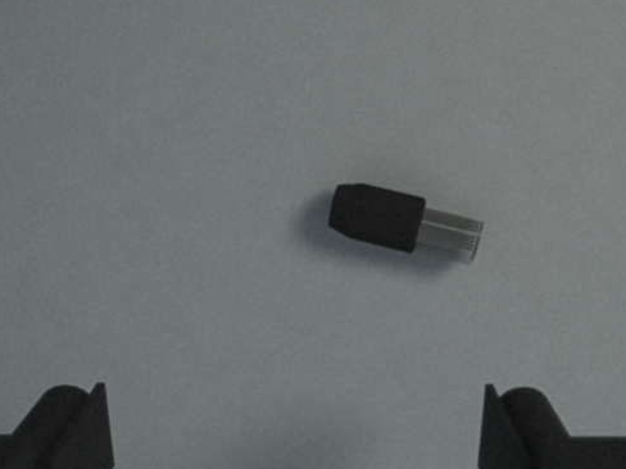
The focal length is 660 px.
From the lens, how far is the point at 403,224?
0.531 ft

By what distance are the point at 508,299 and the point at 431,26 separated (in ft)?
0.236

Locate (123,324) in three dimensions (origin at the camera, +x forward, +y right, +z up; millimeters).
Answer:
(201, -57, -27)

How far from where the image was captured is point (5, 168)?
7.71 inches

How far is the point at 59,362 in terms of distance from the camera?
20.9cm

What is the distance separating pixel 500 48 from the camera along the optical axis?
6.22 inches

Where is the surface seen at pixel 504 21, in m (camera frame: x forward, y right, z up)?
(0.156, 0.045, 0.050)

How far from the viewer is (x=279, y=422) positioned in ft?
0.648

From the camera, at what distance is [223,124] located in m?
0.178

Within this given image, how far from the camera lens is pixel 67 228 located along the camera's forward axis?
0.645 feet

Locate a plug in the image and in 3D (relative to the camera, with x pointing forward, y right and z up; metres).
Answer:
(404, 222), at (0.161, 0.022, 0.003)

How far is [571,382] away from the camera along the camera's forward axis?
0.573 feet
